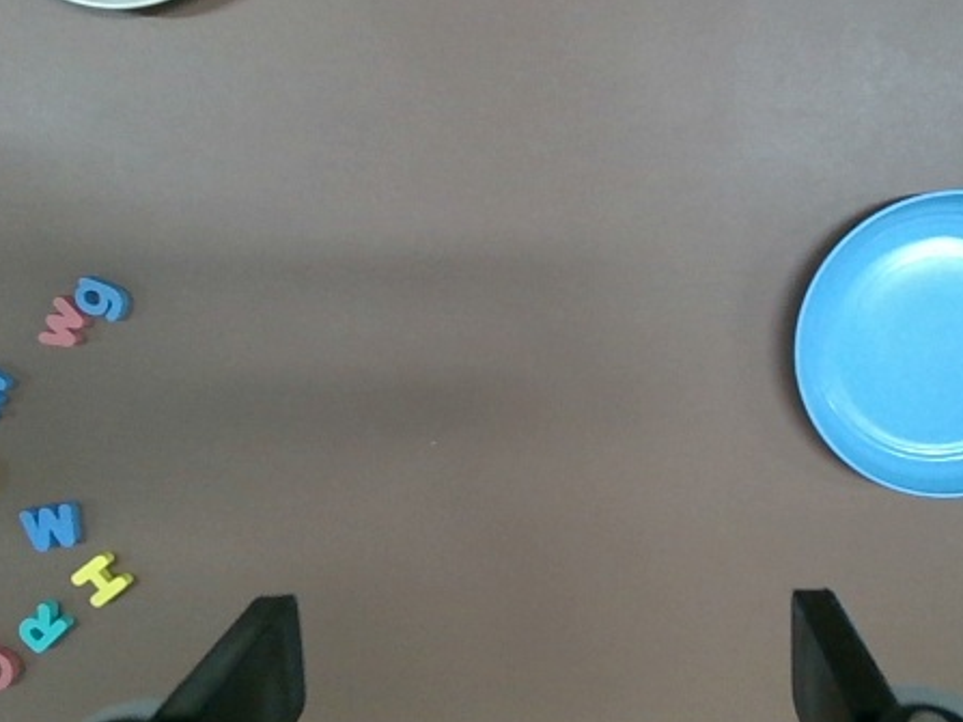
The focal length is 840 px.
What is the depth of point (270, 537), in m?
0.586
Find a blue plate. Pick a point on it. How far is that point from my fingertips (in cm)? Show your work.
Where the fingertips would meet: at (548, 604), depth ≈ 16.4 cm
Blue plate: at (955, 335), depth ≈ 53.6 cm
Ahead = object depth - fingertip depth = 53.6 - 16.4 = 37.2 cm
Right of the fingertips ≈ 23.7 cm
Down from the fingertips ≈ -3.8 cm
Distance = sqrt(ahead^2 + right^2 + down^2) = sqrt(37.2^2 + 23.7^2 + (-3.8)^2) = 44.3 cm
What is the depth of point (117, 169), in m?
0.551
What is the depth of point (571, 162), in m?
0.538
